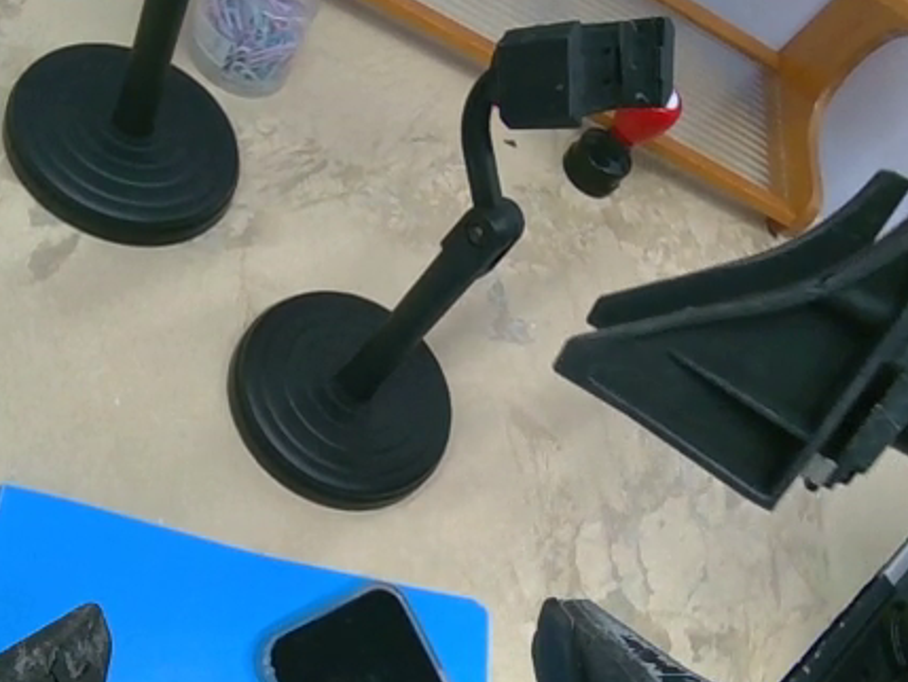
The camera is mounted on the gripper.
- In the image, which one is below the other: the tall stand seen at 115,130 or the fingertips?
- the fingertips
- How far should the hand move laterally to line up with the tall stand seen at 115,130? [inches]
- left by 4.8 inches
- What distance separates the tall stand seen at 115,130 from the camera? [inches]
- 17.0 inches
